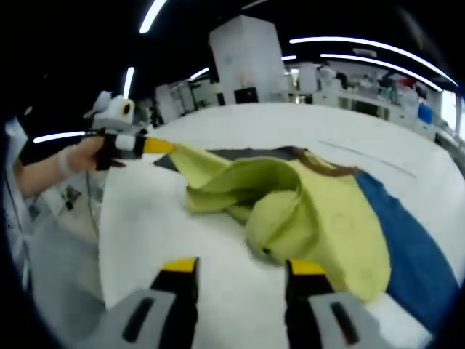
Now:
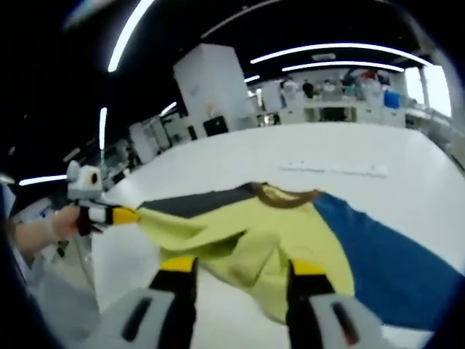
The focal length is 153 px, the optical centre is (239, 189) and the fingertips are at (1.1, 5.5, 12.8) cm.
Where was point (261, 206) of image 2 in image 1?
[302, 168]
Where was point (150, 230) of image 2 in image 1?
[182, 163]
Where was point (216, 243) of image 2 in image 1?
[250, 192]
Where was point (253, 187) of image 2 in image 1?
[294, 151]
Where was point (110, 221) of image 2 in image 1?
[139, 151]
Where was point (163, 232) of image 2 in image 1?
[196, 168]
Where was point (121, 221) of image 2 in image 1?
[152, 150]
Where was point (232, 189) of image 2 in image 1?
[270, 149]
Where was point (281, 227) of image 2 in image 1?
[322, 192]
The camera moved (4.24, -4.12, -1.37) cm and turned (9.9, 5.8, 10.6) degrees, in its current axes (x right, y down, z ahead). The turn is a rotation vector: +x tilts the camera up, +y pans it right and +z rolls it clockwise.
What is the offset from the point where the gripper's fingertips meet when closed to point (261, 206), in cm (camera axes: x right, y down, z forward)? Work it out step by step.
In image 1: (302, 168)
Lens distortion: too large to triangulate
Depth ≈ 29.3 cm
Right of the camera = (x - centre x) · depth / focal length = (261 - 239) · 29.3 / 153 = 4.2 cm
Down from the camera = (y - centre y) · depth / focal length = (206 - 189) · 29.3 / 153 = 3.3 cm
From the fingertips = (right, down, depth) - fingertips = (4.2, 3.3, 29.3) - (1.1, 5.5, 12.8) = (3.1, -2.2, 16.5) cm
Between the fingers? no
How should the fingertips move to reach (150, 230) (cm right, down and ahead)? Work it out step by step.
In image 1: (182, 163)
Lens distortion: too large to triangulate
Depth ≈ 22.0 cm
Right of the camera ≈ -15.1 cm
Down from the camera ≈ 6.9 cm
From the fingertips = (right, down, depth) - fingertips = (-15.1, 6.9, 22.0) - (1.1, 5.5, 12.8) = (-16.2, 1.4, 9.2) cm
Between the fingers? no
